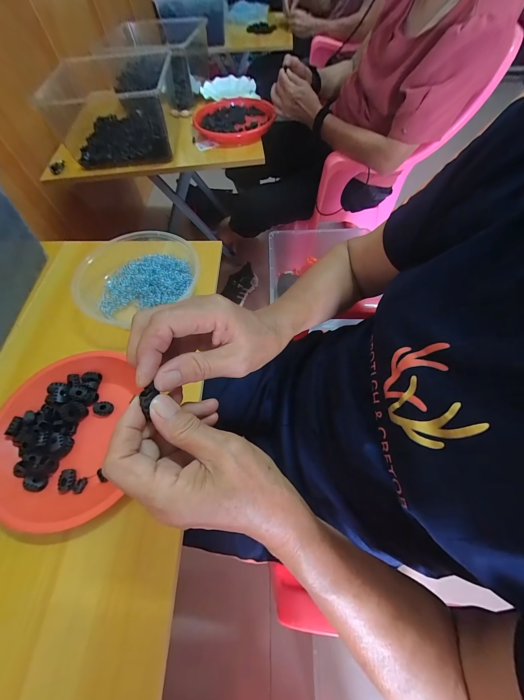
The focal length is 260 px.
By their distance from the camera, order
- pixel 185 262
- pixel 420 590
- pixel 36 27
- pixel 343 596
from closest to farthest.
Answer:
pixel 343 596 → pixel 420 590 → pixel 185 262 → pixel 36 27

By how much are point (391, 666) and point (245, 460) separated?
181 millimetres

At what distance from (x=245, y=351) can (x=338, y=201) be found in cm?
78.1

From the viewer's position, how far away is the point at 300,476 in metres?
0.371

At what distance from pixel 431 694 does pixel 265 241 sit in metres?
1.152

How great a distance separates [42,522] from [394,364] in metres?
0.370

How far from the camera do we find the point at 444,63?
1.606ft

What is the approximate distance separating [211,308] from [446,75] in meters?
0.715

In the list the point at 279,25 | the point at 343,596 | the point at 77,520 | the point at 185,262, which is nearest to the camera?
the point at 343,596

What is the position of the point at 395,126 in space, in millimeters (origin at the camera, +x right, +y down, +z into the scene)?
(288, -484, 554)

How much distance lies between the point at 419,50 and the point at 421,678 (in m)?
0.922

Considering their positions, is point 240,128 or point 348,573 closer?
point 348,573

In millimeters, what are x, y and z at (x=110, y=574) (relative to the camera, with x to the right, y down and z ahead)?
(-147, 218, 249)

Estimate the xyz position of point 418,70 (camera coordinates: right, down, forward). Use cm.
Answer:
(31.3, -55.8, 51.0)

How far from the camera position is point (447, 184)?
21.4 cm

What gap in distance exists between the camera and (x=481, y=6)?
43.9 centimetres

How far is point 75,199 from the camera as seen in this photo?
120.3 centimetres

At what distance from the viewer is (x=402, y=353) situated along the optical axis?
22.4cm

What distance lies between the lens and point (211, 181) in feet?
4.076

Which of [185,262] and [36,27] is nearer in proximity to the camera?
[185,262]

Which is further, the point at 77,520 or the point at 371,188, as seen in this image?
the point at 371,188

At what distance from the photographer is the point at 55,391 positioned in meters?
0.327

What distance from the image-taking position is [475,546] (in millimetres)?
159
